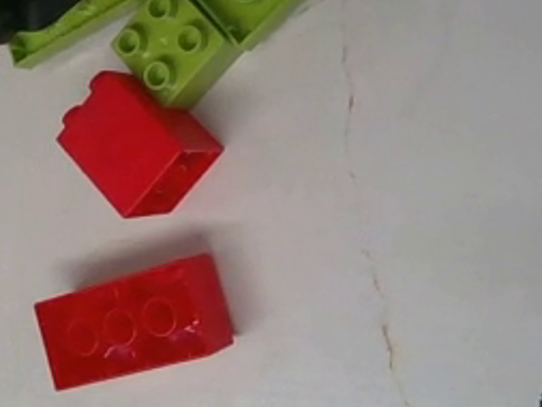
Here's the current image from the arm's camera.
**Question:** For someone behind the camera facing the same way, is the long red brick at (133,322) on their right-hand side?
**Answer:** no

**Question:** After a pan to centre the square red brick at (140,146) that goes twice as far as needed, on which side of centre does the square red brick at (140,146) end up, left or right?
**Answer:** right

